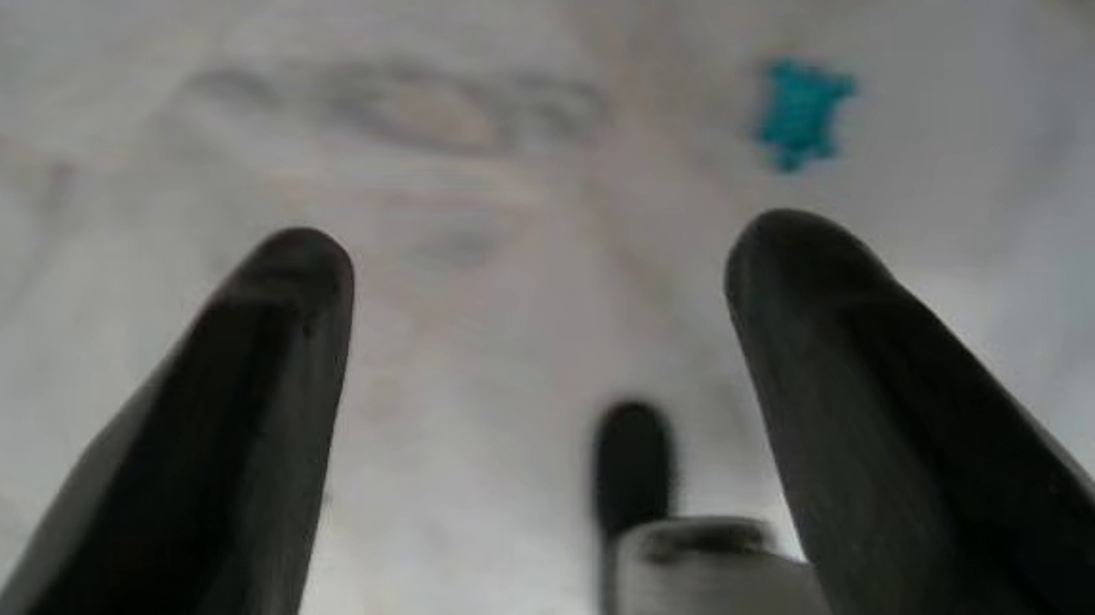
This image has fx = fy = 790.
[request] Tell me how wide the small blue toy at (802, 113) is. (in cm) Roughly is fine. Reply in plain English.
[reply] Width-wise, the small blue toy at (802, 113) comes in at 6 centimetres.
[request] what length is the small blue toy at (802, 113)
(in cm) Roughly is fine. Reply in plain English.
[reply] The estimate for the length of the small blue toy at (802, 113) is 9 centimetres.
